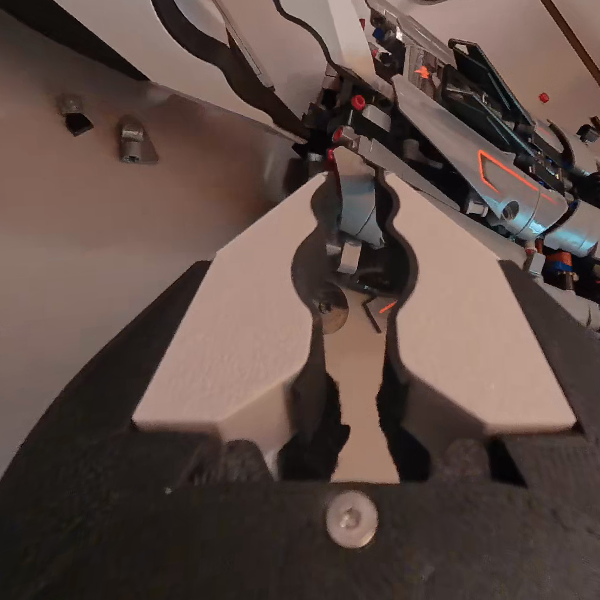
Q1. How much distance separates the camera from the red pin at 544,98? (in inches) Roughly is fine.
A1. 12

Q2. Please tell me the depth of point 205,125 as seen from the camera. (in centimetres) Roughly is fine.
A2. 20

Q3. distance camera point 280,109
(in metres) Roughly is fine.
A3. 0.16

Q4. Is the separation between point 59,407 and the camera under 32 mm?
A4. nope

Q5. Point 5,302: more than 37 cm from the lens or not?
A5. nope

